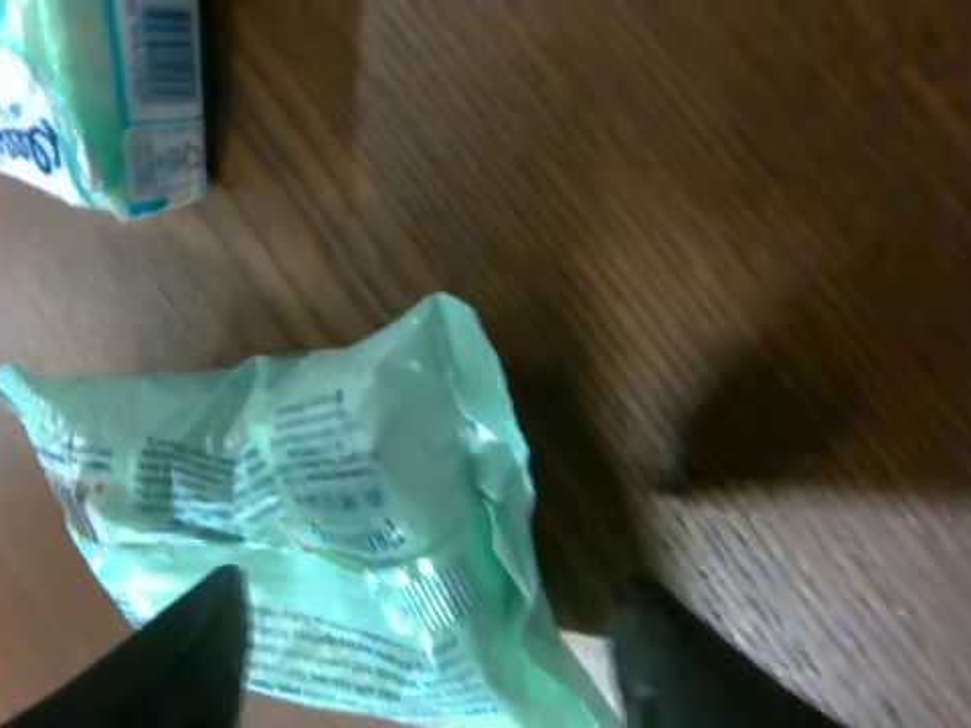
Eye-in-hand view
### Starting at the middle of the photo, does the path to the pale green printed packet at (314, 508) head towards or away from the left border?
towards

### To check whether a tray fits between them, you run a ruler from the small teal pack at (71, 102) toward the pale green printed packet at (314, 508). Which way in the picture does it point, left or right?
right

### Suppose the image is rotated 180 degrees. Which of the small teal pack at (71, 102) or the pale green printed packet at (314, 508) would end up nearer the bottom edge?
the small teal pack

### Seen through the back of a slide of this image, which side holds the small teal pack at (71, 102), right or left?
right

